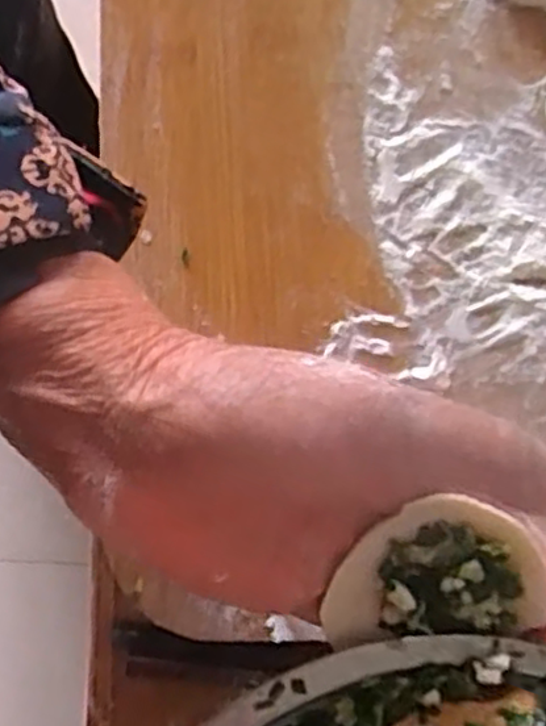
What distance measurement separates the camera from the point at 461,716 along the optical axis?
0.252 meters

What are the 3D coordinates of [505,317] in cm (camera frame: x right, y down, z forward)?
(8.6, -2.0, 32.0)

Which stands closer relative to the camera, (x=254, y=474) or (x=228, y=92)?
(x=254, y=474)

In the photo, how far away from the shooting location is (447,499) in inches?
9.74

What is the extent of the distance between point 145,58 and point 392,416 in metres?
0.193

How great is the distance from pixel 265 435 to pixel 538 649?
0.126 m

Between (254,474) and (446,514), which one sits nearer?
(254,474)

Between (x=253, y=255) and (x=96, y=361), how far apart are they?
12.3 cm

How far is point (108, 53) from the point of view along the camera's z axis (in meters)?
0.306

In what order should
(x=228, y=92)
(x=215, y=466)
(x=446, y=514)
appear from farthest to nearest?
(x=228, y=92)
(x=446, y=514)
(x=215, y=466)

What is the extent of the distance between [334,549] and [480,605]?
0.046m

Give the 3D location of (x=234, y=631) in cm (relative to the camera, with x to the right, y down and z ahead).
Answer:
(-1.6, 9.4, 30.0)

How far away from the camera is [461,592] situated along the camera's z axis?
25.4 centimetres

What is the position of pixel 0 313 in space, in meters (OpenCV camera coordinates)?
(-0.073, -0.013, 0.201)

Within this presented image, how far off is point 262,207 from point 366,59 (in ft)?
0.250

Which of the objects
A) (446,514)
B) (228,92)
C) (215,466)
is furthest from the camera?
(228,92)

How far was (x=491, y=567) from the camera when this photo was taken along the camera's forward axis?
25.4 centimetres

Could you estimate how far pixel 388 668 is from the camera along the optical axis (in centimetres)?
25.7

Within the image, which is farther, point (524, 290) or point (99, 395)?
point (524, 290)

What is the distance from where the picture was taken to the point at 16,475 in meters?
0.713

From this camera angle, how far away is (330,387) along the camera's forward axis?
199 millimetres

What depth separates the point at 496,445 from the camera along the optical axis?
0.673ft

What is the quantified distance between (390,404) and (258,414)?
0.032 meters
